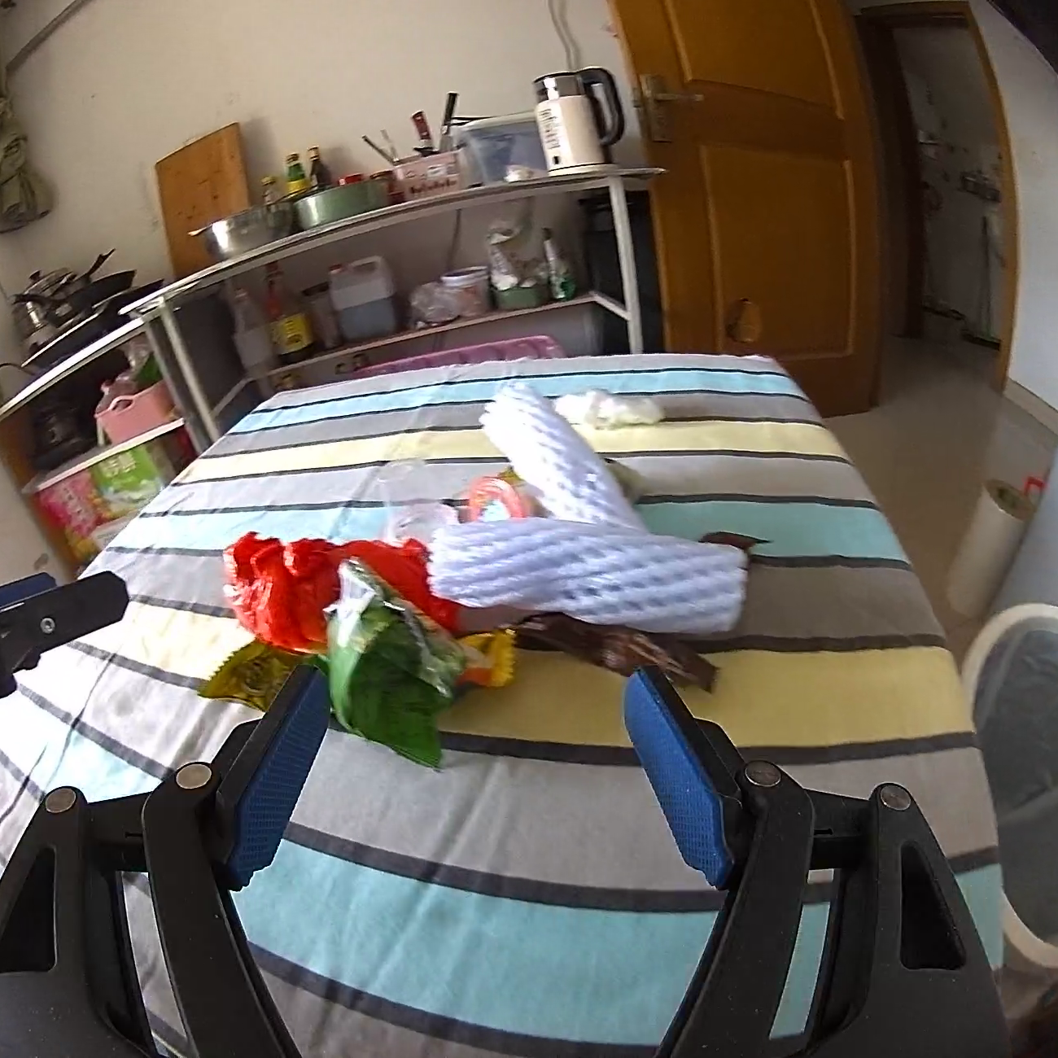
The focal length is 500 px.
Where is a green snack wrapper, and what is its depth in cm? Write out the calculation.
Position in the image: (397, 666)
Endpoints: (327, 645), (457, 680)
Size in the image = √((457 − 327)² + (680 − 645)²) = 135 px
Real size ≈ 4.4 cm
Distance = focal length × real size / size in the image = 500 × 4.4 / 135 = 16.3 cm
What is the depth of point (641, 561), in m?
0.156
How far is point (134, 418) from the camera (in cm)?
98.0
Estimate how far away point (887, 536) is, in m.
0.198
